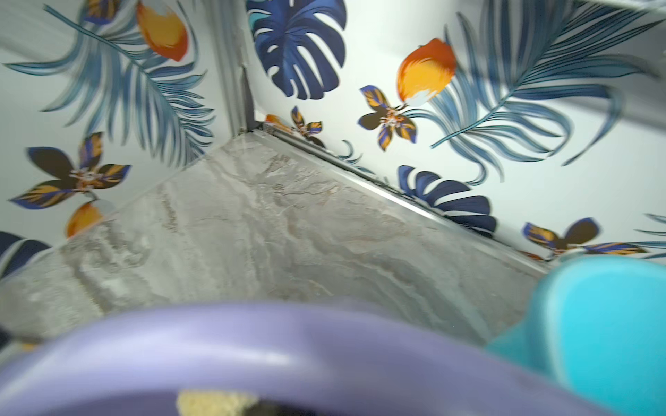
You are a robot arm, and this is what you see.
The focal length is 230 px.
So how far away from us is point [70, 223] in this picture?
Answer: ~0.366 metres
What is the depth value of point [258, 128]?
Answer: ~0.619 metres
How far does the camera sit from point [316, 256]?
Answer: ~0.359 metres
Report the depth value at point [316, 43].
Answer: ~0.409 metres
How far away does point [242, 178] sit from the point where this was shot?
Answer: ~0.466 metres
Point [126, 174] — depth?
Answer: ~0.412 metres
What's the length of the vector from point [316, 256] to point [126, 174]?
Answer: ~0.365 metres
